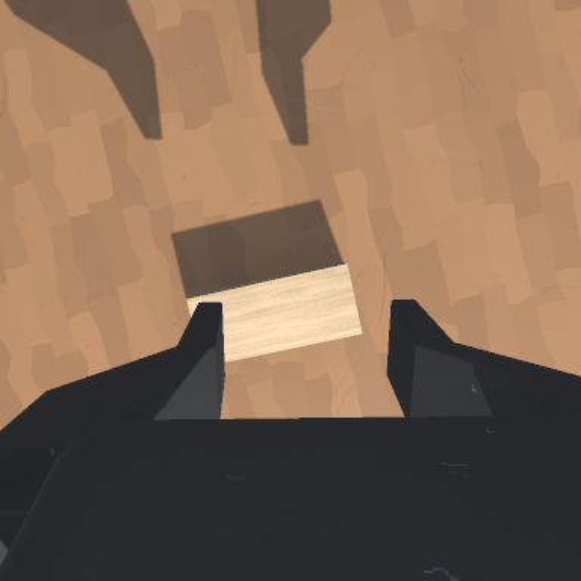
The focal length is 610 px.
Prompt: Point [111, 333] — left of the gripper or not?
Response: Yep.

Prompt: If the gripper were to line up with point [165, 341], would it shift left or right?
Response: left

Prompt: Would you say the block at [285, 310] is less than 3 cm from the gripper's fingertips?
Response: Nope.

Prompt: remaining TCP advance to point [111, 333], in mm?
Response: 58

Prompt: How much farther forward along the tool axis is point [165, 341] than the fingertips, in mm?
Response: 56

